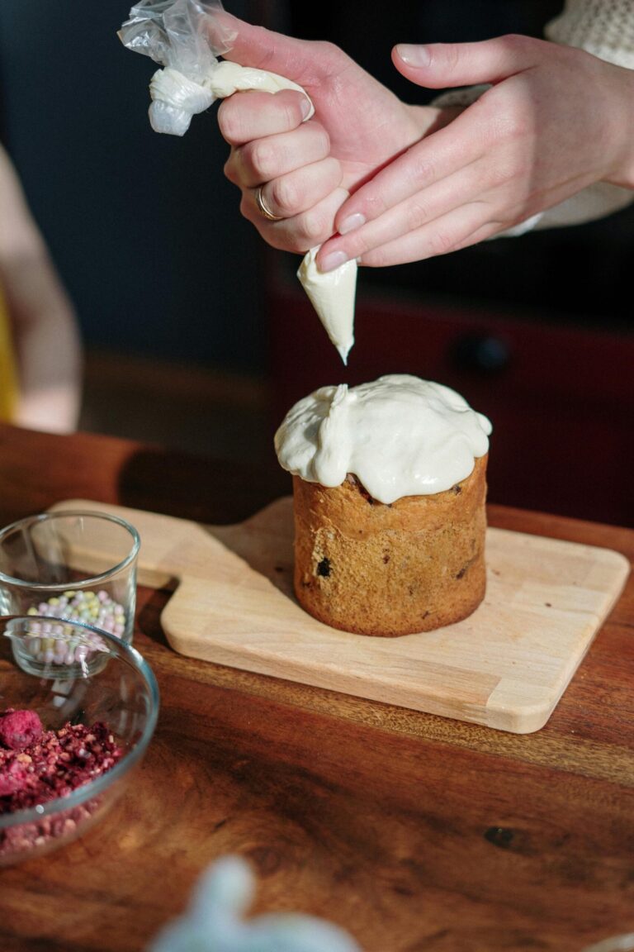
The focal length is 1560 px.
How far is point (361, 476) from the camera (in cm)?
65.4
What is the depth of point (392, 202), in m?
0.69
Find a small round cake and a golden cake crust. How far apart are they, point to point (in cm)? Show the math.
Small round cake: at (387, 506), depth ≈ 66.2 cm
Golden cake crust: at (390, 555), depth ≈ 67.3 cm
Difference across the image ≈ 2.2 cm
Depth difference = 67.3 - 66.2 = 1.1 cm
Total distance = √(difference across the image² + depth difference²) = √(2.2² + 1.1²) = 2.5 cm
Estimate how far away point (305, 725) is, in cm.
63.2
